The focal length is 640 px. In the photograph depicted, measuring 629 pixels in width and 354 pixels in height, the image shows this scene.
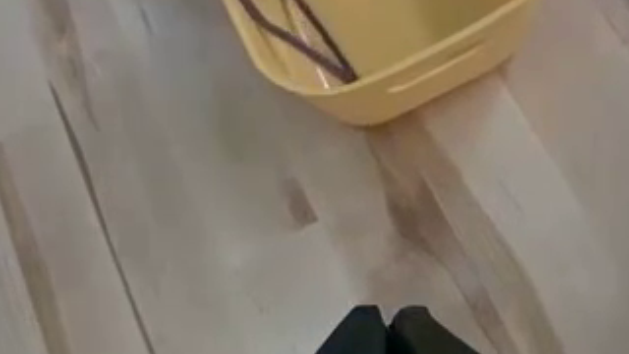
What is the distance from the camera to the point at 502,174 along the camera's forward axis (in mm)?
237

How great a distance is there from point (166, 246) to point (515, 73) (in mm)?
157

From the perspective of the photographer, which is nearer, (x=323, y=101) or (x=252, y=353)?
(x=323, y=101)

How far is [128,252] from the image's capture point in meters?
0.274

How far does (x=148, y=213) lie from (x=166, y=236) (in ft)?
0.046

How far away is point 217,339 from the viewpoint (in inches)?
9.91

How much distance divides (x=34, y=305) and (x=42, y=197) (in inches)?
1.92

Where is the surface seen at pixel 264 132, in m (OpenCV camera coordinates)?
(-0.021, -0.018, 0.270)

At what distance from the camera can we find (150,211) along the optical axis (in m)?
0.276

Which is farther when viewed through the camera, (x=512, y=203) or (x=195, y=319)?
(x=195, y=319)

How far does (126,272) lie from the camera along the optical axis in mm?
271

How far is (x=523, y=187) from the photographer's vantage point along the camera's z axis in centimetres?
23.3

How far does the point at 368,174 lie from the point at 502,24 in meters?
0.080

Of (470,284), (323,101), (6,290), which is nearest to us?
(323,101)

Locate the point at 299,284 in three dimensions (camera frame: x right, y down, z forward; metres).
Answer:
(-0.006, 0.042, 0.248)

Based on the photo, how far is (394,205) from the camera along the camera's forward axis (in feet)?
0.806

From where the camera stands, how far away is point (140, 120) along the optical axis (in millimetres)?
289

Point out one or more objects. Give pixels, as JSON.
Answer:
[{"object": "yellow basket", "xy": [466, 26]}]
